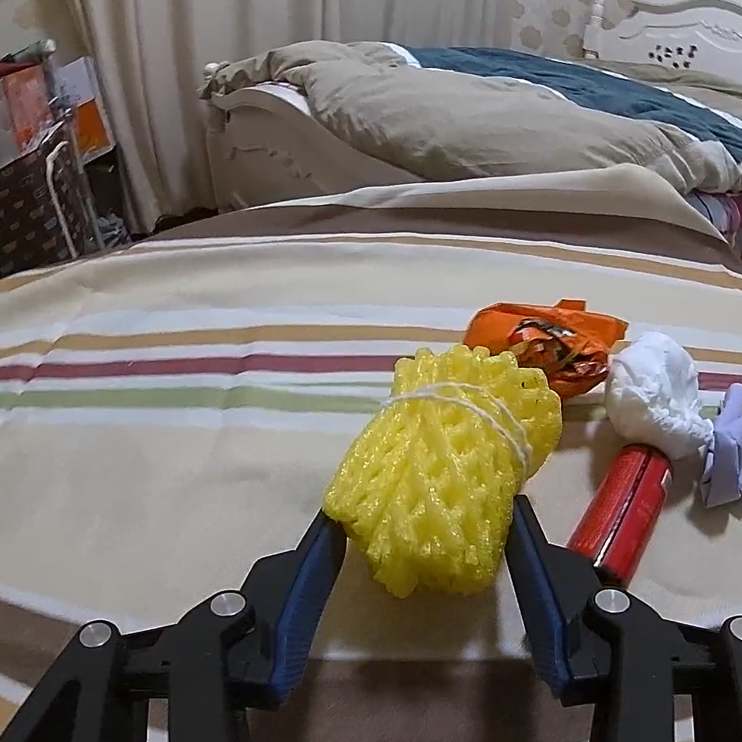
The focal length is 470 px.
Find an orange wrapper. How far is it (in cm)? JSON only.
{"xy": [565, 340], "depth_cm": 15.8}
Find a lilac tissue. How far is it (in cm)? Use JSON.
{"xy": [729, 473], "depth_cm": 13.6}
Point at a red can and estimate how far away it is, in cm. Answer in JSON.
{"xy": [612, 534], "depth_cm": 12.2}
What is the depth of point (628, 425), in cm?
14.4
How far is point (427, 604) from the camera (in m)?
0.127
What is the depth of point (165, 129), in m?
1.320
